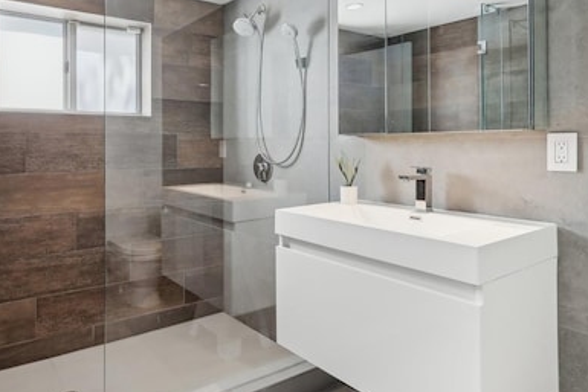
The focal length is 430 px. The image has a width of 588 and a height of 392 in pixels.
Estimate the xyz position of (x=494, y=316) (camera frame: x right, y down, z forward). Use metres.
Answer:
(0.54, 0.32, 1.34)

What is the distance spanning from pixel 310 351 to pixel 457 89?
1166 mm

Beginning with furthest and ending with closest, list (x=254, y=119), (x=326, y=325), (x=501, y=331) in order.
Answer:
(x=254, y=119), (x=326, y=325), (x=501, y=331)

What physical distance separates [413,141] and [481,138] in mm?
304

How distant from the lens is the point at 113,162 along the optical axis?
5.97 feet

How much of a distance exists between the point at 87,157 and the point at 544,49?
2.24 meters

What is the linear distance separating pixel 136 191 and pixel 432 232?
3.86 feet

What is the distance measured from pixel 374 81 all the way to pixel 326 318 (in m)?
1.07

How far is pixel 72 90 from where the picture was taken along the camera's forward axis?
233 centimetres

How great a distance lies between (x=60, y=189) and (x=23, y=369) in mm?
986

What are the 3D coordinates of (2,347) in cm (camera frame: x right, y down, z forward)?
(-158, 82, 222)

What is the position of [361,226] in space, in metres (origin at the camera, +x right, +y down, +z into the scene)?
(0.21, 0.10, 1.51)

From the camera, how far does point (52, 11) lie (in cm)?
226

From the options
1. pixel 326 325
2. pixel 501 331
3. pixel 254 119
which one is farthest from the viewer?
pixel 254 119

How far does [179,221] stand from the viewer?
191 centimetres

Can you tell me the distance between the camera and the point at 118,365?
186 centimetres

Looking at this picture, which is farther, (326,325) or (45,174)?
(45,174)

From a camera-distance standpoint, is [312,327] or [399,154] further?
[399,154]

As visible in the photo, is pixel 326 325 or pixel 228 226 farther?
pixel 228 226

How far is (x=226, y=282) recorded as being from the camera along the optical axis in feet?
6.92

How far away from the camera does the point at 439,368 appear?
137 centimetres

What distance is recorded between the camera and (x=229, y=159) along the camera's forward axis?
6.56ft

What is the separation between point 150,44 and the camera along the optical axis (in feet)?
5.61
